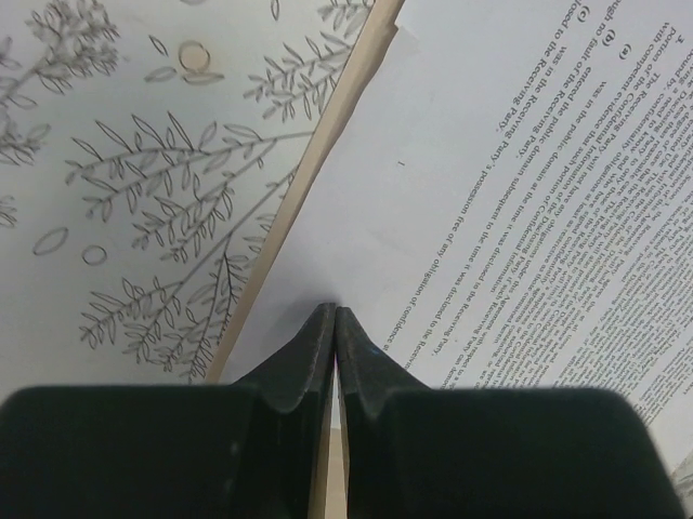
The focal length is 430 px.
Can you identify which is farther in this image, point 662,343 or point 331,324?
point 662,343

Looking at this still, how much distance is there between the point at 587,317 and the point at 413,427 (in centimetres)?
19.2

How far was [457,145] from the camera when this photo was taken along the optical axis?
139 mm

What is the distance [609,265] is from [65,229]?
203mm

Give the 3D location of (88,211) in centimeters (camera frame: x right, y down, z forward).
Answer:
(-6.9, -1.4, 11.6)

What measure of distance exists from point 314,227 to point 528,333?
11.1cm

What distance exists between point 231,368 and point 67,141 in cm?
8.7

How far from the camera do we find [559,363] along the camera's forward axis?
0.652 feet

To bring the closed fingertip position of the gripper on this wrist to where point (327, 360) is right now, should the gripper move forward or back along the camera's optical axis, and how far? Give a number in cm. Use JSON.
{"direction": "back", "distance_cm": 5.1}

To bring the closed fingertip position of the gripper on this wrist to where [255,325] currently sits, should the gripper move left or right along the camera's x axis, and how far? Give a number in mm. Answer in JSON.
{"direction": "left", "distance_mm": 27}

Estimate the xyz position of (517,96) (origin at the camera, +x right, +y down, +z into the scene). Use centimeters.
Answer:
(5.8, -5.4, 13.7)

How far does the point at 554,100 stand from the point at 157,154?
0.127 m

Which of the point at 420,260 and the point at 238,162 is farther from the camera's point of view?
the point at 420,260

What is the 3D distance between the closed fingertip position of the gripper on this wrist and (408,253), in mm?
34

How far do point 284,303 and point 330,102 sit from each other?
0.067 meters

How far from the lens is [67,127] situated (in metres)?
0.107

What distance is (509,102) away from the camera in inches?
5.40

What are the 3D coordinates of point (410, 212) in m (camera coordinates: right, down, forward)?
(0.025, -0.017, 0.145)

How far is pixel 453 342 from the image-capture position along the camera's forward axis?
0.176 m

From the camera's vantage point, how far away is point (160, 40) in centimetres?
10.4

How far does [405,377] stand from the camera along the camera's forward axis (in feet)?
0.276

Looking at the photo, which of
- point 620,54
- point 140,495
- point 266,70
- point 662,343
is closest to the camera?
point 140,495

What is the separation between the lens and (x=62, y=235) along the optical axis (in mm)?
117

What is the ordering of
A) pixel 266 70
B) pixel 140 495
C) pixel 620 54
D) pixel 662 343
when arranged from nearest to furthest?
pixel 140 495, pixel 266 70, pixel 620 54, pixel 662 343

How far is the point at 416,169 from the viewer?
0.139m

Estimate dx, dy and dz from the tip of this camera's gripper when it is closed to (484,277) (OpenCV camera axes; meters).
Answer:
(0.059, -0.013, 0.017)
